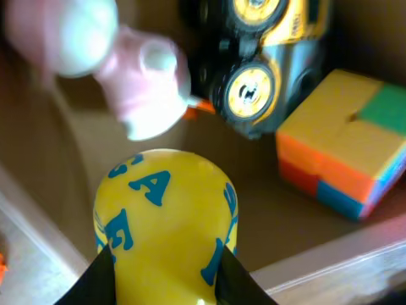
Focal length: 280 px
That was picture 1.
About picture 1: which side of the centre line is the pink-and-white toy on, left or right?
left
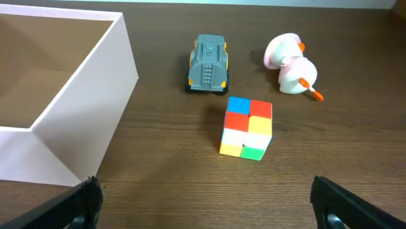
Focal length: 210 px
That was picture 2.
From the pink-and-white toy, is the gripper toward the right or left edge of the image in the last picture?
left
